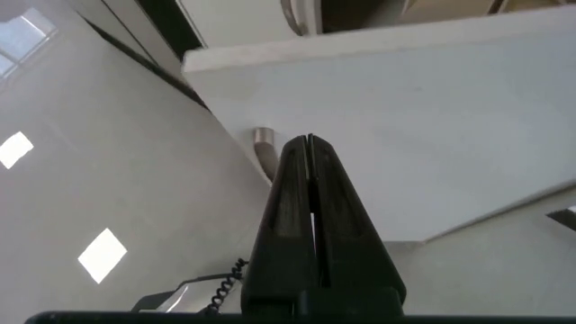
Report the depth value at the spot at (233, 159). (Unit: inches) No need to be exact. 39 inches
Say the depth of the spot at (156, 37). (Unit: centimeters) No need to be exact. 73 centimeters
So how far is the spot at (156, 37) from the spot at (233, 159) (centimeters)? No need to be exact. 43 centimeters
